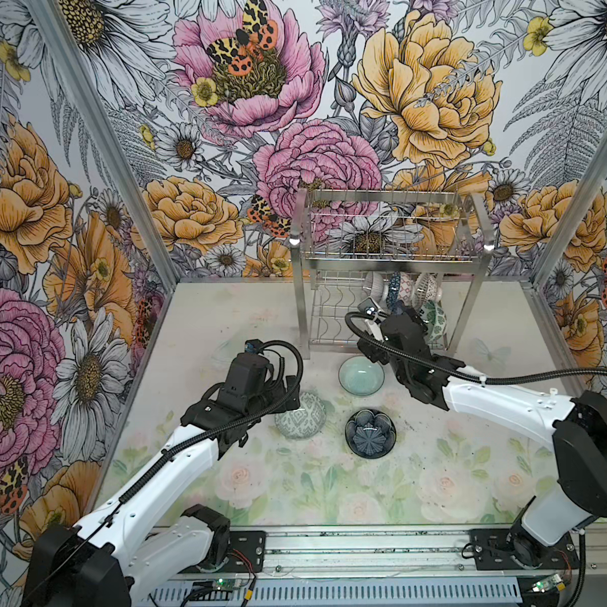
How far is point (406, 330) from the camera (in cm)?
64.5
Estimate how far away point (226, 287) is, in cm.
120.2
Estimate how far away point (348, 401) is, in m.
0.96
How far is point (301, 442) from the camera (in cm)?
89.6
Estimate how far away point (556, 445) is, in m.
0.46
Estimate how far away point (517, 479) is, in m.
0.85
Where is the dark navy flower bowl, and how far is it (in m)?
(370, 433), 0.898 m
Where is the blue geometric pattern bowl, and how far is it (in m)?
(395, 282), 1.144 m
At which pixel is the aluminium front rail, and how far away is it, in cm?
(291, 551), 76.5 cm
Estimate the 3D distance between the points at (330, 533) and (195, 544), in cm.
28.7
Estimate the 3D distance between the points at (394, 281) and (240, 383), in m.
0.65
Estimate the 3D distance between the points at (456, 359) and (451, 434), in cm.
34.8
